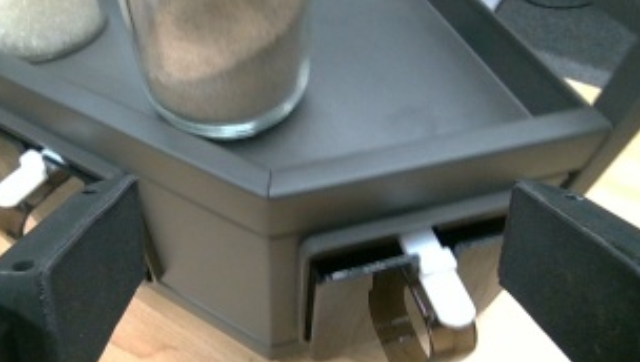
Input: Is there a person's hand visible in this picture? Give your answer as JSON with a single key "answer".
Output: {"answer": "no"}
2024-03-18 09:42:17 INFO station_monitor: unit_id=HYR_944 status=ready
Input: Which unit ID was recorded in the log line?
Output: The log line recorded the unit ID HYR_944.
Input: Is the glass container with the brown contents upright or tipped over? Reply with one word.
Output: Upright
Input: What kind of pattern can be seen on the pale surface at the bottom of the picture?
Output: Light wood grain
Input: 2.8 inches: is the drawer handle at (426, 308) farther than that from the camera?
Output: yes
Input: In this picture, how far from the camera is the point at (142, 297), in inches?
Output: 7.8 inches
